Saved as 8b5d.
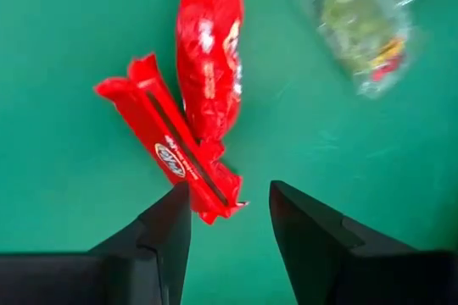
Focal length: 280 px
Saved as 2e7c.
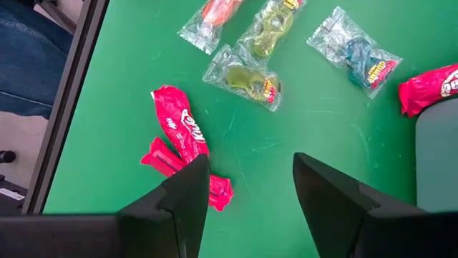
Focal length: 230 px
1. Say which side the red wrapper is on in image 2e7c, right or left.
Right
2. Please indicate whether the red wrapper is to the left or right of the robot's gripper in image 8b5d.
Left
